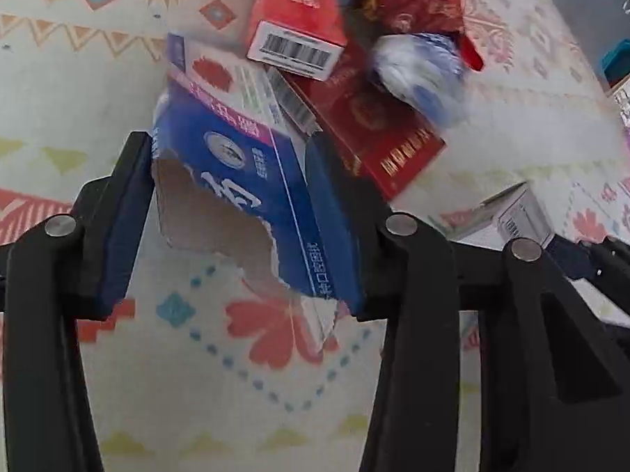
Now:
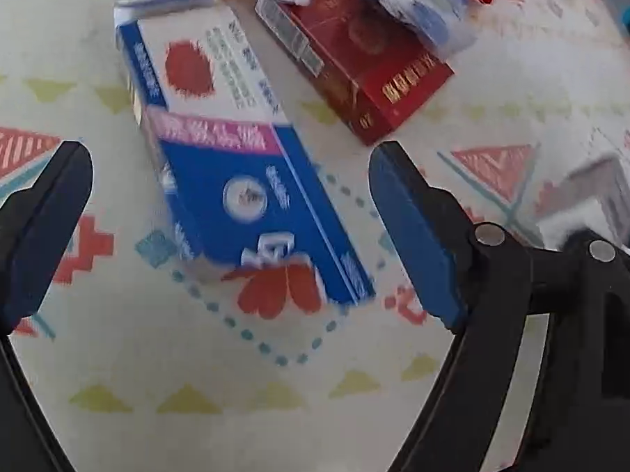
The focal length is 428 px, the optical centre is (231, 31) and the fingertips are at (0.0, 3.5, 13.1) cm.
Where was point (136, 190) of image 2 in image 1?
[159, 255]
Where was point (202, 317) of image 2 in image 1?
[217, 371]
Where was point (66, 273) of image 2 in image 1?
[91, 333]
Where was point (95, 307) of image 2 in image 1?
[117, 367]
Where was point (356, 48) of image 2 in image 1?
[357, 123]
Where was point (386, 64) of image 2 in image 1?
[384, 139]
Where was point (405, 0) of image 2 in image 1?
[408, 84]
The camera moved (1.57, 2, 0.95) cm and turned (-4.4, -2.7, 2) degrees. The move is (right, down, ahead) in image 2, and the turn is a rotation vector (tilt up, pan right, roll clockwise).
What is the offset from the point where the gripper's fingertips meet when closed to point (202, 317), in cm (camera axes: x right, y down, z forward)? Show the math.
Match in image 1: (217, 371)
Lens distortion: too large to triangulate
Estimated depth ~ 12.6 cm
Right of the camera ~ -1.0 cm
Down from the camera ~ 10.1 cm
Offset = (right, down, depth) - fingertips = (-1.0, 10.1, 12.6) - (0.0, 3.5, 13.1) = (-1.0, 6.6, -0.5) cm
Between the fingers? no
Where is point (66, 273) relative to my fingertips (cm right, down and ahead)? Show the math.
Match in image 1: (91, 333)
Lens distortion: large, but it has little effect on this depth
Corrected for the turn = (91, 333) rotated by (4.4, 2.7, -2) degrees = (129, 287)
Disparity in x = 129 - 66 = 63 px
Pixels from centre = 129 - 231 = -102 px
Depth = (focal length * move right - pixels from centre * move ahead) / disparity = (428 * 1.57 - (-102) * 0.95) / 63 = (671.96 - (-96.9)) / 63 = 768.86 / 63 = 12.2 cm
Right of the camera ~ -5.7 cm
Down from the camera ~ 8.3 cm
Offset = (right, down, depth) - fingertips = (-5.7, 8.3, 12.2) - (0.0, 3.5, 13.1) = (-5.7, 4.8, -0.9) cm
Between the fingers? no
